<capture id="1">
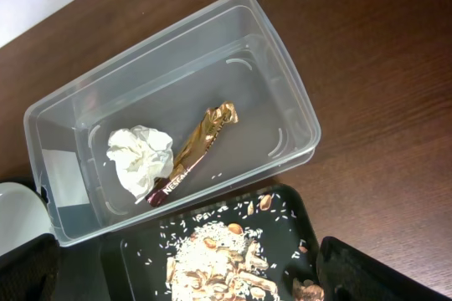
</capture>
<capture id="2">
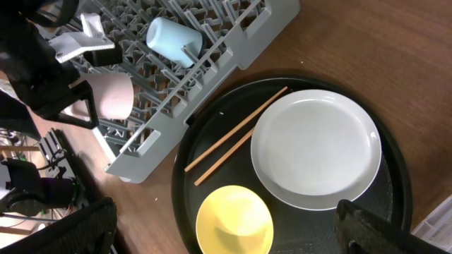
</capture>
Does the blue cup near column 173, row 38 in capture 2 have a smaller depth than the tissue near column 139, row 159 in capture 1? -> Nope.
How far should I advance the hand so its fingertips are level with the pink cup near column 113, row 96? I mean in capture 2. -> About 9.4 inches.
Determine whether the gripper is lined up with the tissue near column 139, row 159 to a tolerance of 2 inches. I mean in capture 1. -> Nope.
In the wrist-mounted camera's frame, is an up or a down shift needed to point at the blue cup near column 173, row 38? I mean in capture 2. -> Up.
